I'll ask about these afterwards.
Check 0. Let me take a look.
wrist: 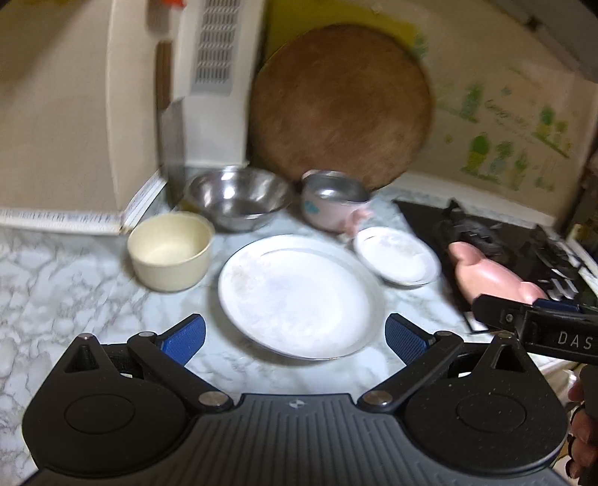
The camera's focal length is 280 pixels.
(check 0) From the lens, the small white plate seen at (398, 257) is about 484mm away.
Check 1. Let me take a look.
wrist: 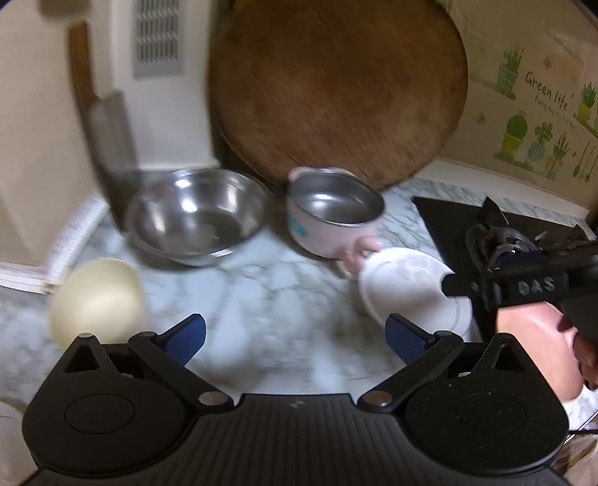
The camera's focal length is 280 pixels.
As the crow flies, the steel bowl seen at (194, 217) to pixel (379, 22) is 370mm.
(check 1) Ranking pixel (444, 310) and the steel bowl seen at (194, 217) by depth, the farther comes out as the steel bowl seen at (194, 217).
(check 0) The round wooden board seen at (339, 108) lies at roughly 478mm from the camera.
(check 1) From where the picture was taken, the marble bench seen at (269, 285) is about 340mm away.
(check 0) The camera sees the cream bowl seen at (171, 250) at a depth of 396mm.
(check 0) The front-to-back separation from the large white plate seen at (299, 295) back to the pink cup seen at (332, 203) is 81mm.
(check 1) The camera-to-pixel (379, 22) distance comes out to 247mm.
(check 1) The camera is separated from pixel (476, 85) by 411mm.
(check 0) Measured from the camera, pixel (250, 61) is 415mm away.
